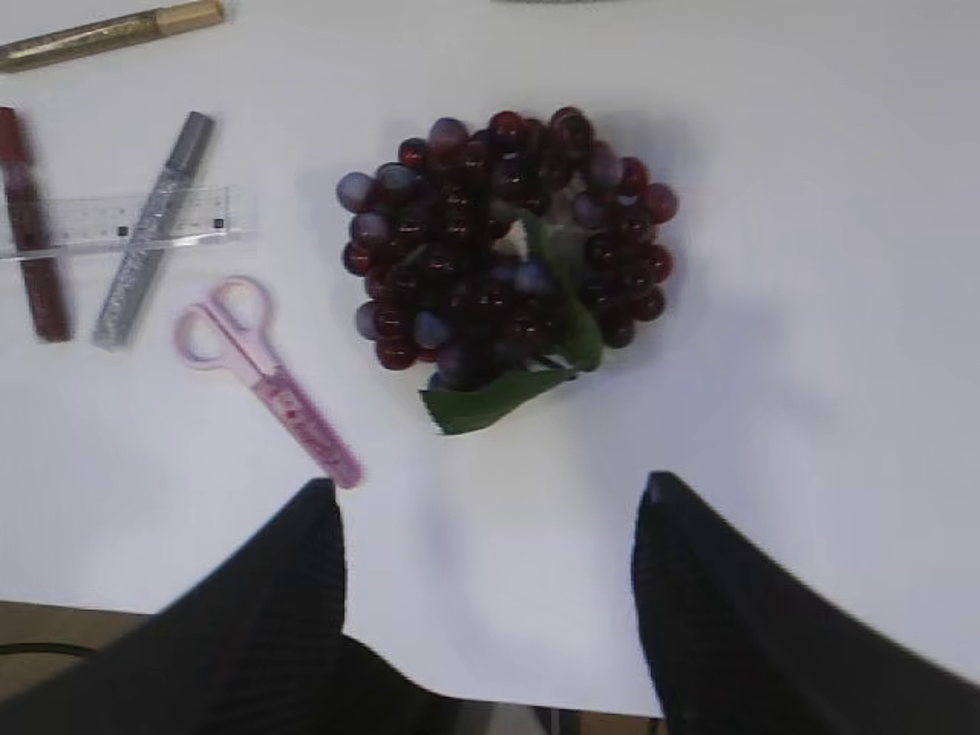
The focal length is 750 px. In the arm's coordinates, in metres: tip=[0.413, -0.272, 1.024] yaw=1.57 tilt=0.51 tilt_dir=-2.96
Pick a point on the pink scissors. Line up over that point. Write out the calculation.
Pink scissors: at (247, 352)
Going straight down, the gripper lands at: (527, 428)
Error right in the picture ≈ -0.141 m
Error up in the picture ≈ 0.039 m
Picture right, in the arm's axes = (cos(yaw), sin(yaw)) = (cos(1.57), sin(1.57)) = (0.001, 1.000)
Picture up, in the arm's axes = (-sin(yaw), cos(yaw)) = (-1.000, 0.001)
Move = error right * picture right + error up * picture up = -0.141 * (0.001, 1.000) + 0.039 * (-1.000, 0.001) = (-0.039, -0.141) m
Goal = tip + move = (0.413, -0.272) + (-0.039, -0.141) = (0.374, -0.413) m
Length of the move = sqrt((-0.039)^2 + (-0.141)^2) = 0.146 m
Lined up before the move (within 0.02 m)? 0.146 >= 0.02, so no
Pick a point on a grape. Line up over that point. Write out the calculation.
Grape: at (356, 187)
Going straight down, the gripper lands at: (527, 428)
Error right in the picture ≈ -0.072 m
Error up in the picture ≈ 0.107 m
Picture right, in the arm's axes = (cos(yaw), sin(yaw)) = (cos(1.57), sin(1.57)) = (0.001, 1.000)
Picture up, in the arm's axes = (-sin(yaw), cos(yaw)) = (-1.000, 0.001)
Move = error right * picture right + error up * picture up = -0.072 * (0.001, 1.000) + 0.107 * (-1.000, 0.001) = (-0.107, -0.072) m
Goal = tip + move = (0.413, -0.272) + (-0.107, -0.072) = (0.306, -0.344) m
Length of the move = sqrt((-0.107)^2 + (-0.072)^2) = 0.129 m
Lined up before the move (within 0.02 m)? 0.129 >= 0.02, so no
